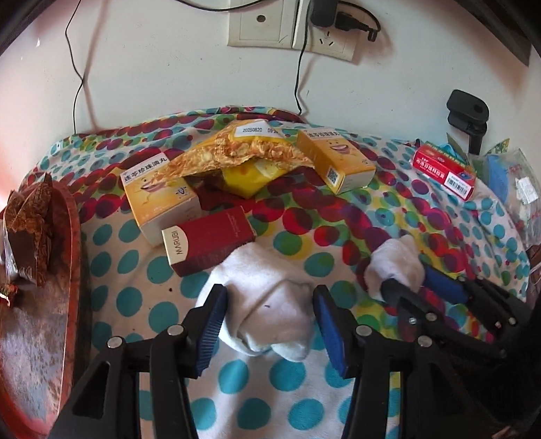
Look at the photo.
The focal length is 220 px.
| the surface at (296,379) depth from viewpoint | 0.112 m |
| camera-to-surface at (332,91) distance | 0.272 m |
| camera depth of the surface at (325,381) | 0.111 m |
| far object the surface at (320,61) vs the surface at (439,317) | The surface at (320,61) |
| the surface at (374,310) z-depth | 0.145 m |
